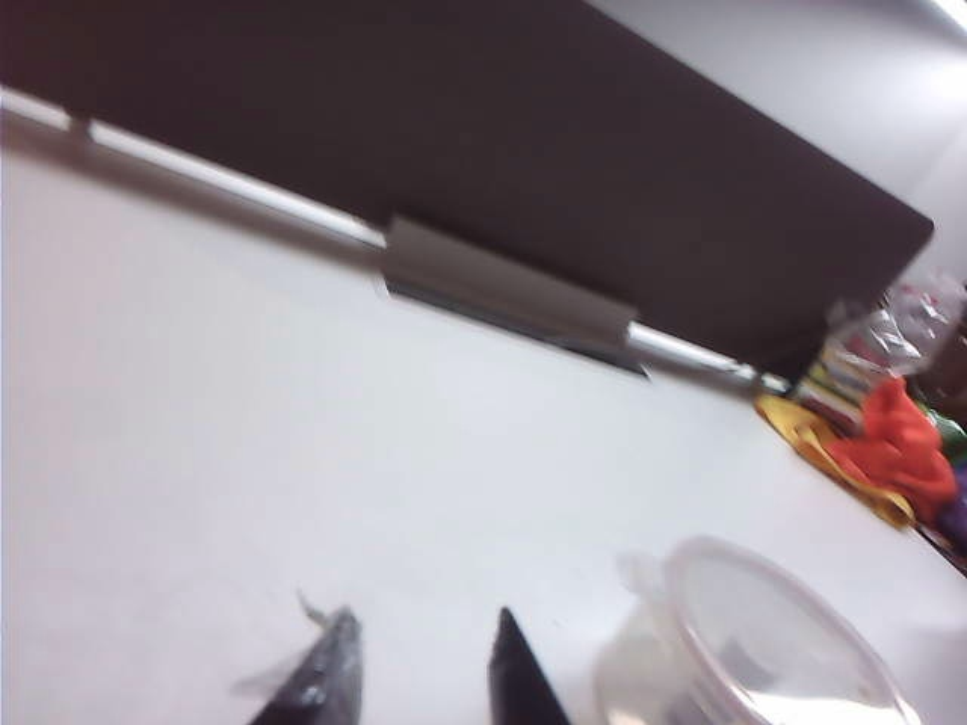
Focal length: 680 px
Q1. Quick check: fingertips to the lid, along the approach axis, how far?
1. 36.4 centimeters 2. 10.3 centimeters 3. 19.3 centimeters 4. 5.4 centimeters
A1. 3. 19.3 centimeters

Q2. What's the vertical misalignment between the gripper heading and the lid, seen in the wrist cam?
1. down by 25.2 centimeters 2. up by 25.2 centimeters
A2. 1. down by 25.2 centimeters

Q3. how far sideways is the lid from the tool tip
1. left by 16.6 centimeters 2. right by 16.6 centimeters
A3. 2. right by 16.6 centimeters

